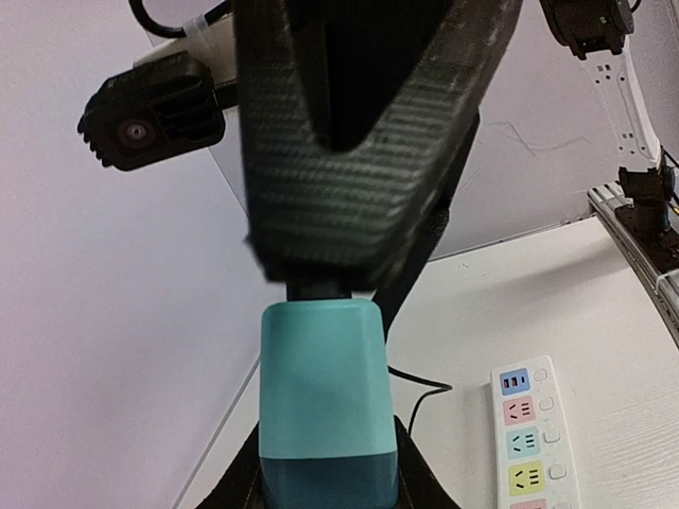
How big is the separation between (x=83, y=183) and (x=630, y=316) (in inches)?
33.08

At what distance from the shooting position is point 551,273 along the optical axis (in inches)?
20.54

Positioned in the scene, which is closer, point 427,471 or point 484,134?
point 427,471

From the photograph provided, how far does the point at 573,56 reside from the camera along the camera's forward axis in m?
0.493

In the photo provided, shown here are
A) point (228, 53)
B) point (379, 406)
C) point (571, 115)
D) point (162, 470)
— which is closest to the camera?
point (379, 406)

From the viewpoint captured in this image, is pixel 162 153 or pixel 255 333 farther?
pixel 255 333

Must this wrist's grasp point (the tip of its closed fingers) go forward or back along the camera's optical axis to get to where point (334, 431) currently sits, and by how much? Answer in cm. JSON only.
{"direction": "back", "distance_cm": 3.2}

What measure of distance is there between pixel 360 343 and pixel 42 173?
58.8cm

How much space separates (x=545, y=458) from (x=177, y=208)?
71.2 cm

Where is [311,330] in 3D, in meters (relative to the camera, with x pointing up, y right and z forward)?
(-0.016, -0.003, 0.069)

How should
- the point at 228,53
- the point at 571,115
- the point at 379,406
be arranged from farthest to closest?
the point at 571,115 → the point at 228,53 → the point at 379,406

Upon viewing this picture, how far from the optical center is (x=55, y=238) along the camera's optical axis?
1.416 feet

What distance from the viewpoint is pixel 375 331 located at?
7.0cm

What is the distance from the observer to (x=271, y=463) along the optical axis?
59 mm

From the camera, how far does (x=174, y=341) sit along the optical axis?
0.581 meters

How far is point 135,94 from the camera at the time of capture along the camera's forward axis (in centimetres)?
10.7

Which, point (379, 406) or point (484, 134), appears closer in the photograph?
point (379, 406)

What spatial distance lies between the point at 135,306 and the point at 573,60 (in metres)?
0.886

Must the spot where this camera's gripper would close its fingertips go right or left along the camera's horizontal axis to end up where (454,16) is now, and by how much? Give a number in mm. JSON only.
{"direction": "right", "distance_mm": 20}

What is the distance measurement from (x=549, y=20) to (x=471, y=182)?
1.316 ft

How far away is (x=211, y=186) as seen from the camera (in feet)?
2.560

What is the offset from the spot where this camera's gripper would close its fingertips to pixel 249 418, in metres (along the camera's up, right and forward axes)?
(-0.240, -0.137, 0.474)

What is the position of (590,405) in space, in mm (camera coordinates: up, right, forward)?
(-176, 292, 305)

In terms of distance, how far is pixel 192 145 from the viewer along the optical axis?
13.4cm

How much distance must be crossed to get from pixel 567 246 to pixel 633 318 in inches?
8.62

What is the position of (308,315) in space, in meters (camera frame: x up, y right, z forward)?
(-0.013, -0.004, 0.070)

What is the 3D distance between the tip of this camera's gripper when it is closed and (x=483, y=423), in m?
0.365
